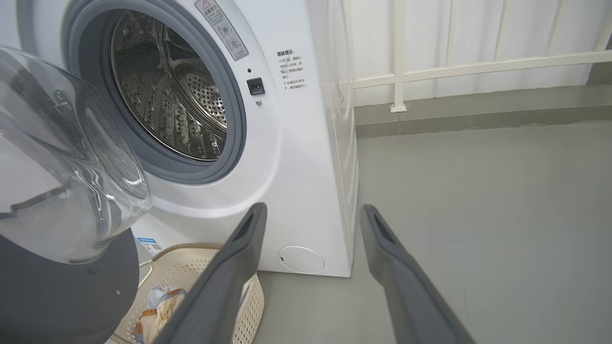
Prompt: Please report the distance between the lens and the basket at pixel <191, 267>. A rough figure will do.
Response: About 58 cm

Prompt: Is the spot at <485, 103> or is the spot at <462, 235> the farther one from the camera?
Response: The spot at <485, 103>

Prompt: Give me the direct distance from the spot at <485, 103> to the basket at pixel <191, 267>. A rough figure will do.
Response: About 126 cm

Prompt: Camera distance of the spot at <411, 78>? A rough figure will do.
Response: About 98 cm

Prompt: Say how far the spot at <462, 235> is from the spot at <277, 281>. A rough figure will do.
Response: About 47 cm

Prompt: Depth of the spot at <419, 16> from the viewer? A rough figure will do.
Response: About 88 cm

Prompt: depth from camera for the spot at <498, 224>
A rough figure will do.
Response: About 58 cm

